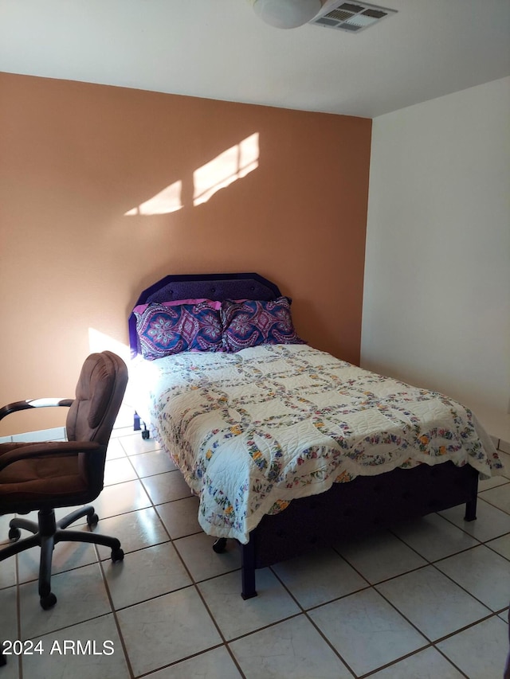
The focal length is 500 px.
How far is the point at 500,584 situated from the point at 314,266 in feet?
9.57

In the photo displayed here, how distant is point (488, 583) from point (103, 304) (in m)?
2.95

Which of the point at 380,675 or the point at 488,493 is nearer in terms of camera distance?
the point at 380,675

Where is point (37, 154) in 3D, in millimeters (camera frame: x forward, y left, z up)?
(3328, 1456, 1239)

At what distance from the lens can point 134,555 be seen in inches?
94.9

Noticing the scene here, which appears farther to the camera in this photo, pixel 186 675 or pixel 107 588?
pixel 107 588

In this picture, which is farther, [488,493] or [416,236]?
[416,236]

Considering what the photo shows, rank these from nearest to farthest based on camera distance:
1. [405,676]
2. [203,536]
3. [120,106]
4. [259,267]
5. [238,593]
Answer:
[405,676], [238,593], [203,536], [120,106], [259,267]

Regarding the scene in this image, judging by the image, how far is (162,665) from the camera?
5.92 feet

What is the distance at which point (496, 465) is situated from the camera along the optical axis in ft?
8.36

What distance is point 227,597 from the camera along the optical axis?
213 cm

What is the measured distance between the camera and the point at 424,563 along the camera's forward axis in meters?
2.33

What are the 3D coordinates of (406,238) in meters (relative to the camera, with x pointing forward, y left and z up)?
(4.21, -1.28, 0.86)

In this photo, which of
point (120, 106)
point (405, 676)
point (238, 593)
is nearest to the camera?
point (405, 676)

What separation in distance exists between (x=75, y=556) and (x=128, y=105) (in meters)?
2.94

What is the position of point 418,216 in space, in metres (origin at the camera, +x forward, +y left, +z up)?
(4.06, -1.34, 1.01)

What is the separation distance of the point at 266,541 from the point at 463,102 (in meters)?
3.27

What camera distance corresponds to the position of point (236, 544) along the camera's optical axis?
2475 millimetres

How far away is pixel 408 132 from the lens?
4066 mm

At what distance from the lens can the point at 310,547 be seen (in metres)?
2.19

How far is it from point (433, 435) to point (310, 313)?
7.49 feet

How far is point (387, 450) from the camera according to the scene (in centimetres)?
228

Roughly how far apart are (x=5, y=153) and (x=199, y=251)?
1.49 meters
